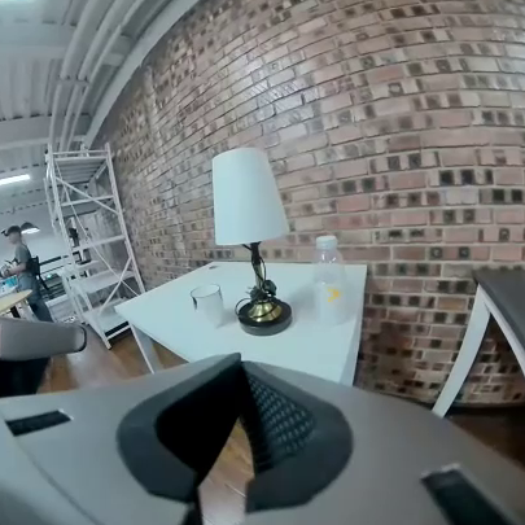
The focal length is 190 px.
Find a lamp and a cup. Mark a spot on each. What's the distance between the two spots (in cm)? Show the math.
Lamp: pixel (250, 215), depth ≈ 33.8 cm
Cup: pixel (206, 298), depth ≈ 44.7 cm
Offset in the image plane ≈ 19.5 cm
Depth offset = 44.7 − 33.8 = 10.9 cm
Total distance = √(offset in the image plane² + depth offset²) = √(19.5² + 10.9²) = 22.3 cm
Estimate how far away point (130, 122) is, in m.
1.341
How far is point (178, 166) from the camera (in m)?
1.118
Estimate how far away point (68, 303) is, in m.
3.060
